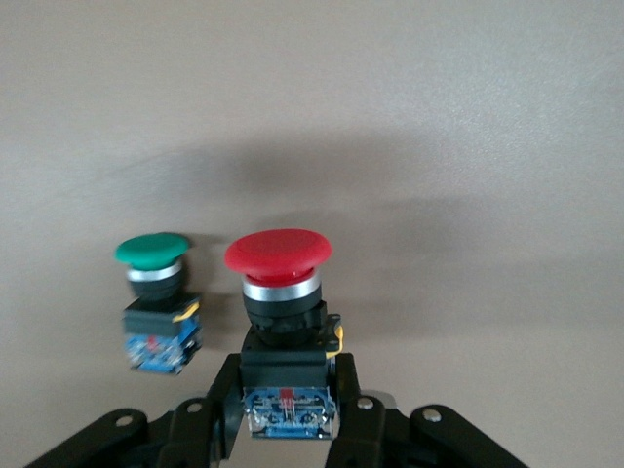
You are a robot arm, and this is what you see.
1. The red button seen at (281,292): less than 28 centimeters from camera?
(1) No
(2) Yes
2
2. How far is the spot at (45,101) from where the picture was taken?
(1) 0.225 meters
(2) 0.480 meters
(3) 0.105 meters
1
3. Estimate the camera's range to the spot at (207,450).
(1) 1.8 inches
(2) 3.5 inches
2
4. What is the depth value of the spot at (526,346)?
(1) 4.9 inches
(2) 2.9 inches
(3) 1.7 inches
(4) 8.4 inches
4
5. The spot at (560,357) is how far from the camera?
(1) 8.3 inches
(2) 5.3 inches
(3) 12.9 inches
1
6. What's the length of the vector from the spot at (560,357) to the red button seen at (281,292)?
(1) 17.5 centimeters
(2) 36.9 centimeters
1
